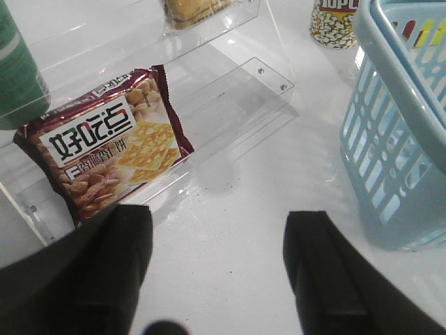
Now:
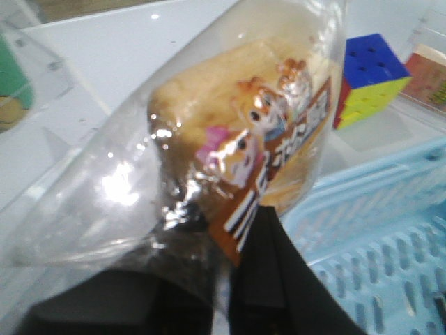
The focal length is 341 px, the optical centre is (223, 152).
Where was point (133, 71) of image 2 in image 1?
out of view
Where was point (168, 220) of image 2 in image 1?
out of view
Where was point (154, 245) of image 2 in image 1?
out of view
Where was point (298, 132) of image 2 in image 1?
out of view
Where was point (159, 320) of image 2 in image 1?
on the gripper
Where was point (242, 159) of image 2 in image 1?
out of view
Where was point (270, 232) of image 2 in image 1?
on the gripper
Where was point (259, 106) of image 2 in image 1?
out of view
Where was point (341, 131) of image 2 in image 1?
[420, 48]
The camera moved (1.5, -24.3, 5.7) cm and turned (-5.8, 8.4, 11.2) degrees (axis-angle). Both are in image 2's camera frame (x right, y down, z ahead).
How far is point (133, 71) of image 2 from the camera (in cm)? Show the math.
Match in image 1: out of view, so can't triangulate
Depth ≈ 56.1 cm
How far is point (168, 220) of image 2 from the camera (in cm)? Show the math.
Match in image 1: out of view, so can't triangulate
Depth ≈ 9.7 cm
